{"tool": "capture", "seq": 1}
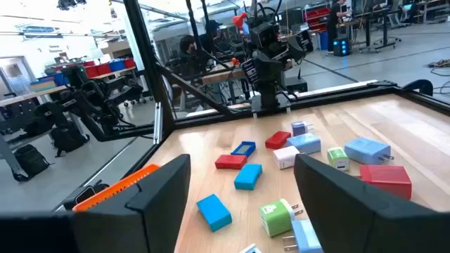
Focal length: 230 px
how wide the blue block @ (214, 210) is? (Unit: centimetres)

3.5 centimeters.

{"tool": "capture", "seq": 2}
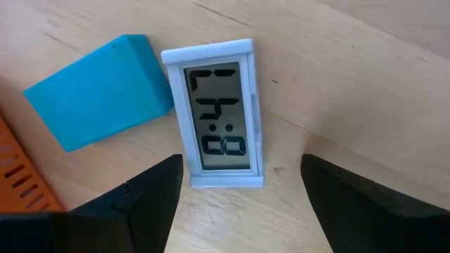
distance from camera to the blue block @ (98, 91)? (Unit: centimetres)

9.3 centimeters.

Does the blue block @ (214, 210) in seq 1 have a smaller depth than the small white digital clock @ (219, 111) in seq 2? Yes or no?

No.

